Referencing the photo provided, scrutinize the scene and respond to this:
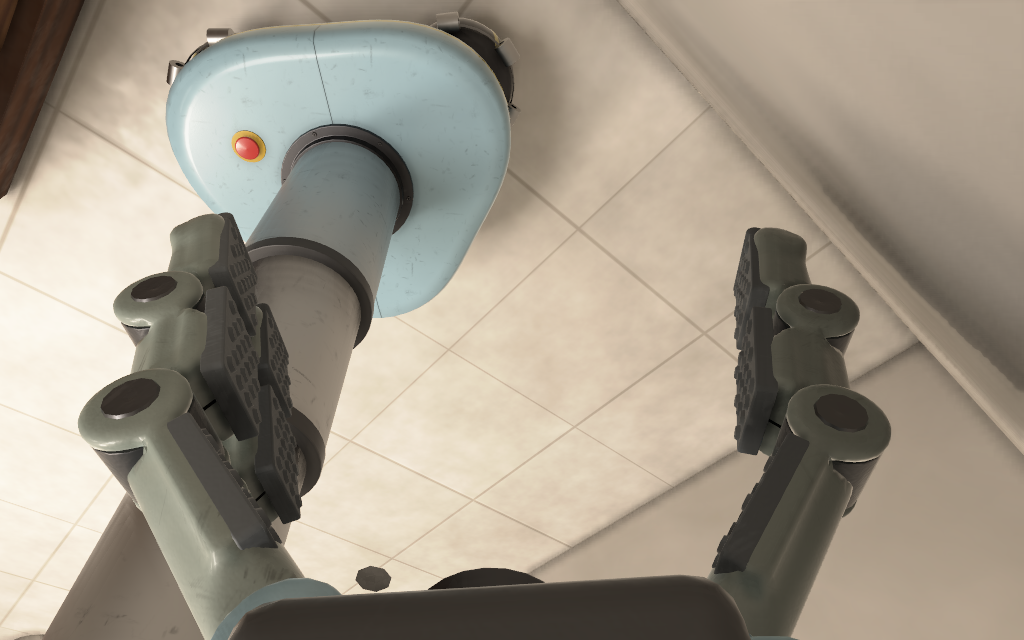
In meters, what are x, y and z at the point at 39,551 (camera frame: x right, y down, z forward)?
(-1.580, 0.774, 1.934)

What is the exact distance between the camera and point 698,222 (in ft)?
4.072

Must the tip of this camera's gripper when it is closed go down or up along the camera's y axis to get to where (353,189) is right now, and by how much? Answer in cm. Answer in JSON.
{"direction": "up", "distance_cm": 15.4}

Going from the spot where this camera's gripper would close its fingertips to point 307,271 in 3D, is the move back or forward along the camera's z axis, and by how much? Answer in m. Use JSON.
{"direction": "forward", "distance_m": 0.447}

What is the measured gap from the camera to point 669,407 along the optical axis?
1600mm

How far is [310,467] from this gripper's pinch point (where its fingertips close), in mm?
410

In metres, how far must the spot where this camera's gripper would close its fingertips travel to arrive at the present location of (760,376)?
0.068

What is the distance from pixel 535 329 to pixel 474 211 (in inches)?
21.29

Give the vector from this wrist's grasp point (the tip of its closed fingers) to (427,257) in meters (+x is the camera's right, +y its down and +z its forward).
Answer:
(-0.139, -0.093, 0.824)

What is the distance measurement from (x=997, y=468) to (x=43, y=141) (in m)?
2.011

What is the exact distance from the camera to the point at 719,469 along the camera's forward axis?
173.6 centimetres

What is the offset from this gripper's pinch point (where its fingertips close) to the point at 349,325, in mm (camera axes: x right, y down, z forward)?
(-167, 17, 459)

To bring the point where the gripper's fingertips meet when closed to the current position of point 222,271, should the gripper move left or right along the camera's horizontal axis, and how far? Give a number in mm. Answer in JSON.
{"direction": "left", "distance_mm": 54}

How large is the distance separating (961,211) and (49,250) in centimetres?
157.1

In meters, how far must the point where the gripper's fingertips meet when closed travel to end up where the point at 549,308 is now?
1.230

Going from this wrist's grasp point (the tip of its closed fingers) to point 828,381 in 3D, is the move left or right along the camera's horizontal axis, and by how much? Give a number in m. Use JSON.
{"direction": "right", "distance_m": 0.058}

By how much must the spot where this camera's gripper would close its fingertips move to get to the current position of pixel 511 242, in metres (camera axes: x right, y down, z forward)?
(0.002, -0.157, 1.111)

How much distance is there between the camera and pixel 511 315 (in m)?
1.381

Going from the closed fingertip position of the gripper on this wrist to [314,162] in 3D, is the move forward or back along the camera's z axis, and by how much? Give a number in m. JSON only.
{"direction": "forward", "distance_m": 0.623}

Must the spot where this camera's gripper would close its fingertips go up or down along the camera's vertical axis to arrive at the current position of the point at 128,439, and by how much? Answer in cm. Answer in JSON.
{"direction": "down", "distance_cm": 2.8}
